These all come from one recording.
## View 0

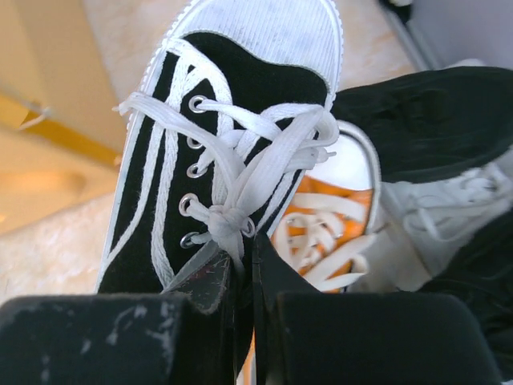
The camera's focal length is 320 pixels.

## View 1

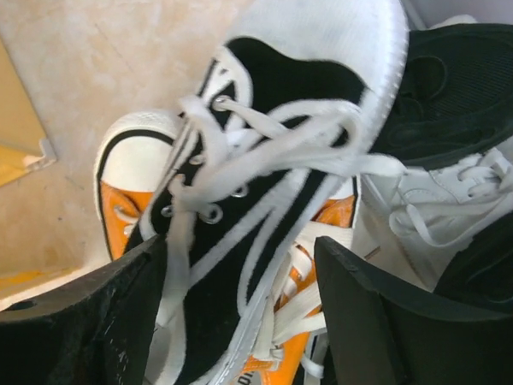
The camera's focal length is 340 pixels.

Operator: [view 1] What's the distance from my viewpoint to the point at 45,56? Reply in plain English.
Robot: Close to 34.0 cm.
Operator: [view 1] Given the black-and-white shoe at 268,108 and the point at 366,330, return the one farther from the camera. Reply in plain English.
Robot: The black-and-white shoe at 268,108, I'd say.
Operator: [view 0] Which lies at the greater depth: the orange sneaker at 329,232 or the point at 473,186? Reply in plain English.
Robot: The point at 473,186 is further away.
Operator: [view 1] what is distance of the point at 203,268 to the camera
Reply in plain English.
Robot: That's 13.8 cm.
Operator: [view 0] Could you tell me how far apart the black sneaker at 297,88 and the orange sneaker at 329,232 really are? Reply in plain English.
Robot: It comes to 12.2 cm.
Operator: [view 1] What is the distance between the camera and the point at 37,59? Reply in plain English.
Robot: About 34.0 cm.
